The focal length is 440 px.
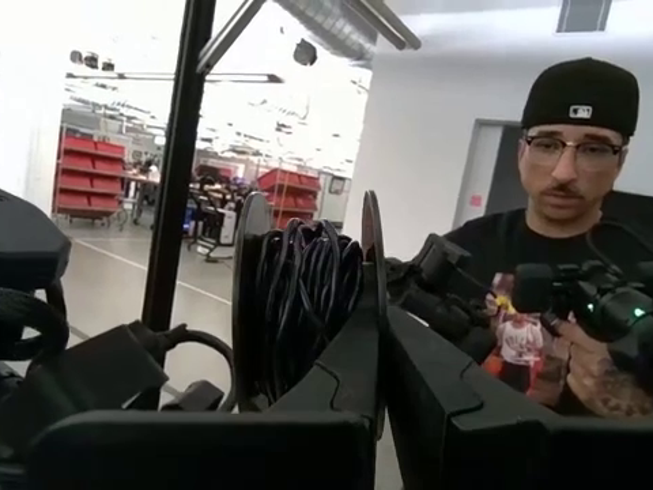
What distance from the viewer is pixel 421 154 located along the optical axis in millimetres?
3495

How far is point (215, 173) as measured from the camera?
507.8 cm

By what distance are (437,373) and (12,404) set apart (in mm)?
195

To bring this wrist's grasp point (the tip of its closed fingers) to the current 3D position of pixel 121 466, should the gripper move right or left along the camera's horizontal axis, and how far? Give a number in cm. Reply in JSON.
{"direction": "left", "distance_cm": 2.9}

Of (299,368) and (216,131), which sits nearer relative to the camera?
(299,368)

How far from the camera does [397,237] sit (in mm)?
3613

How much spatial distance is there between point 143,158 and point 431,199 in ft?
10.576

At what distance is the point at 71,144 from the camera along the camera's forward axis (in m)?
4.661

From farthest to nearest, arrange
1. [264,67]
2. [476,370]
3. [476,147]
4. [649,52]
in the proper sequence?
[264,67], [476,147], [649,52], [476,370]

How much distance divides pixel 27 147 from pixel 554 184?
478.5 cm

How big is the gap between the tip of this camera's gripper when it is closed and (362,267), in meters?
0.015

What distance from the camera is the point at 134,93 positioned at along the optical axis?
4.527 metres

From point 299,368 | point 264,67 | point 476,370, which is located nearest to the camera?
point 476,370

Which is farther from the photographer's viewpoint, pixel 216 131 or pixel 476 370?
pixel 216 131

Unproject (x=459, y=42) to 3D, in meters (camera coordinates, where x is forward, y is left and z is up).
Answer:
(3.298, -1.002, 1.522)

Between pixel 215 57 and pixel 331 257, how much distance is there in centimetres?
60.5

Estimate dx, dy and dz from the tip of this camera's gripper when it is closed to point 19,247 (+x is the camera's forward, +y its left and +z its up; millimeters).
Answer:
(75, 140, 19)

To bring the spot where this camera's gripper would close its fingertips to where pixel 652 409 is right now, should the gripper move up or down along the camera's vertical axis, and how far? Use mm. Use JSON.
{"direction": "down", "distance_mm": 128}

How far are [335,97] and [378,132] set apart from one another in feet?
2.893

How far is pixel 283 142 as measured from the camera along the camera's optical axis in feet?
15.075

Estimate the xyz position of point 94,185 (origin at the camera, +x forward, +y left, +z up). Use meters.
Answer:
(4.825, 2.526, 0.645)

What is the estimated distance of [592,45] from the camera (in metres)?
2.827

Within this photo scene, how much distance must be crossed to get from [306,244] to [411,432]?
0.185 feet

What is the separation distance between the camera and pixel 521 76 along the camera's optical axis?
10.116 ft

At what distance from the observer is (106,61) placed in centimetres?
439.9

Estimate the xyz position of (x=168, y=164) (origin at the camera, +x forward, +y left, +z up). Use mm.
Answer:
(638, 228, 117)

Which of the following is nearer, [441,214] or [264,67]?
[441,214]
